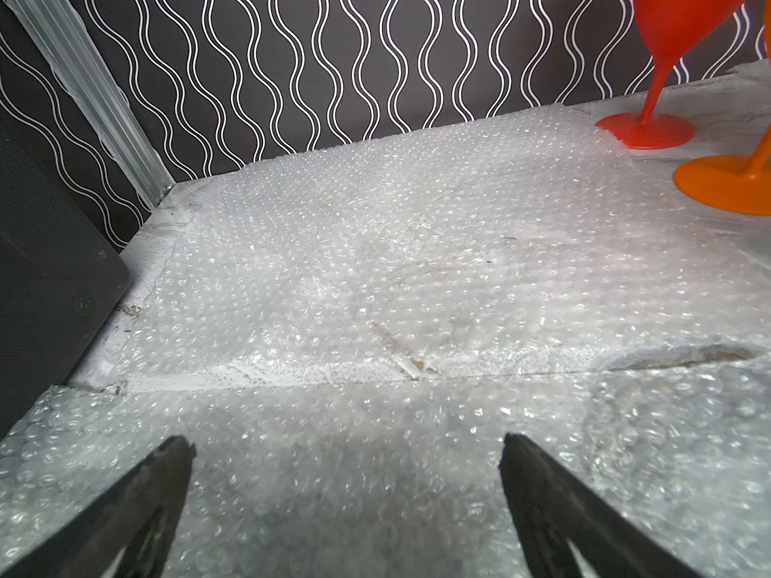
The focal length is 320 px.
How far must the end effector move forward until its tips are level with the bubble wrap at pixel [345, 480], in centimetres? 3.4 centimetres
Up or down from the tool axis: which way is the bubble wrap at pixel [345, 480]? down
